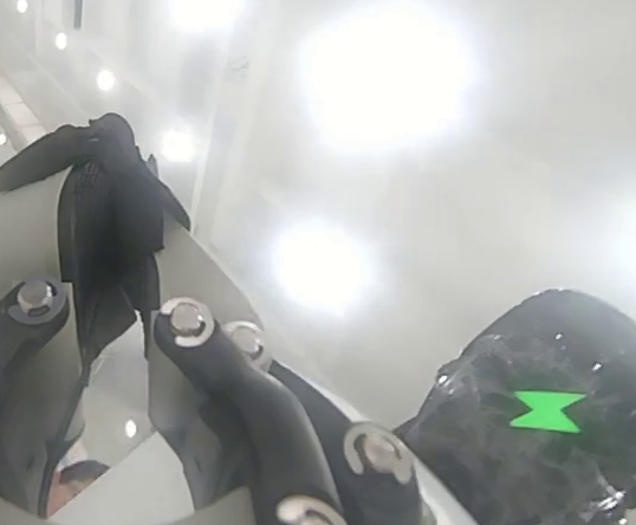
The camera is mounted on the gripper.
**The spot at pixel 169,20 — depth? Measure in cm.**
583.9 cm

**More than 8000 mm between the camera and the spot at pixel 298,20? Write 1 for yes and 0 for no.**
0

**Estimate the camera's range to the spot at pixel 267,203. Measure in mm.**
6124 mm

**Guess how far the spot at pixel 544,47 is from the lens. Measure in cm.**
445.6 cm

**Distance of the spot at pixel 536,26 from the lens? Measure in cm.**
442.1 cm

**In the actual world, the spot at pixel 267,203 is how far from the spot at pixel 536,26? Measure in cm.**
288.4 cm

